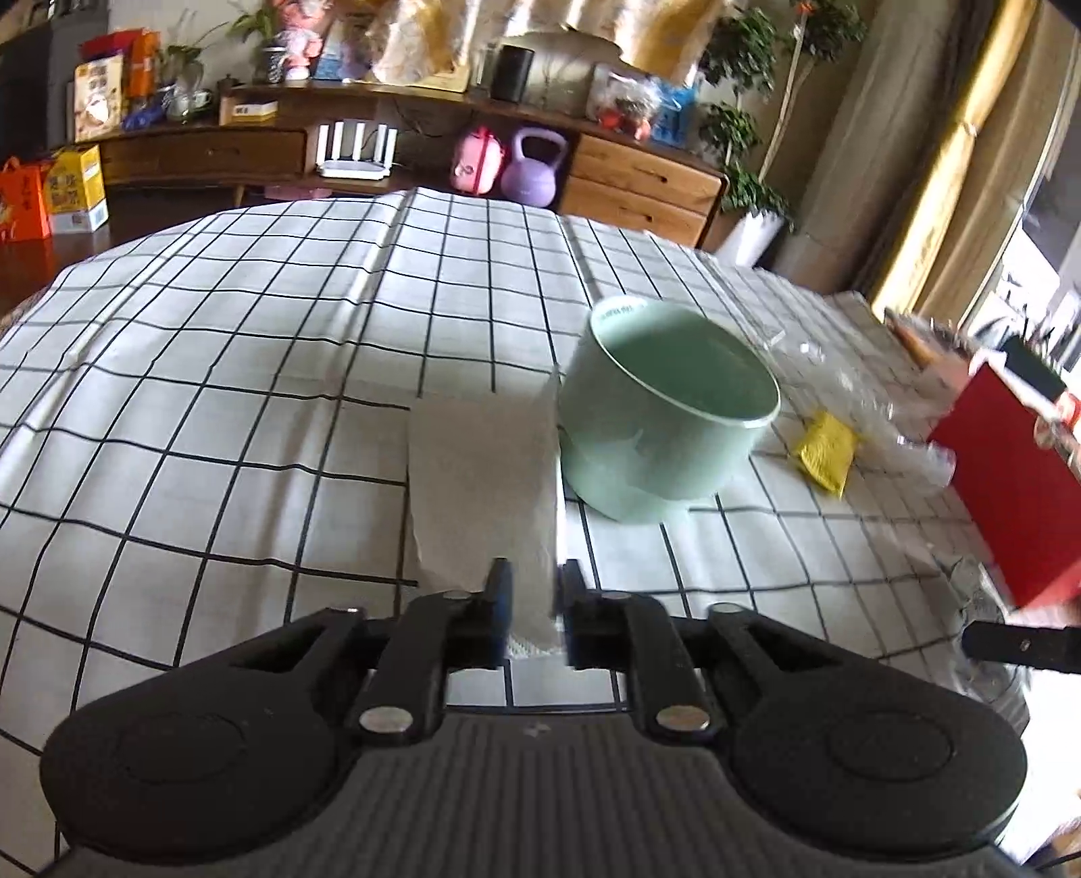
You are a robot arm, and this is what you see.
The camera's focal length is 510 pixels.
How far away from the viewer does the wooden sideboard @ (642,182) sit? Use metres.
about 1.450 metres
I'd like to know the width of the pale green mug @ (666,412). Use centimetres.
about 7.8 centimetres
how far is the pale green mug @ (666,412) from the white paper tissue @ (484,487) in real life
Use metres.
about 0.082 metres
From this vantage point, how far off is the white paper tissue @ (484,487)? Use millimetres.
about 208 millimetres
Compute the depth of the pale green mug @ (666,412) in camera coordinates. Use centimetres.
about 16.9 centimetres
